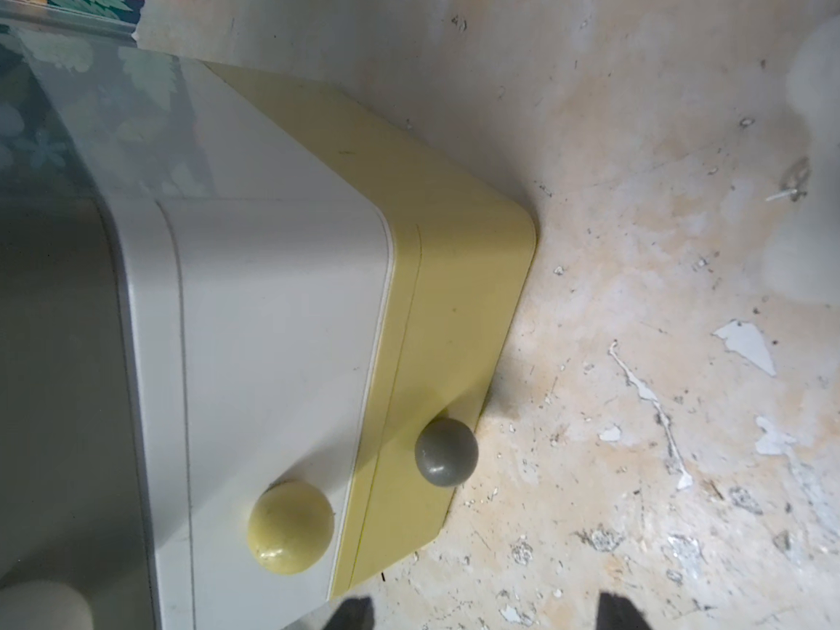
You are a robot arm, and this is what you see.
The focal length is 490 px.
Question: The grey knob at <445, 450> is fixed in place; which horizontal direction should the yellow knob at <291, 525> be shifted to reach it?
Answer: right

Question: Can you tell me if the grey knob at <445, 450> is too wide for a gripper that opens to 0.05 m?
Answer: no

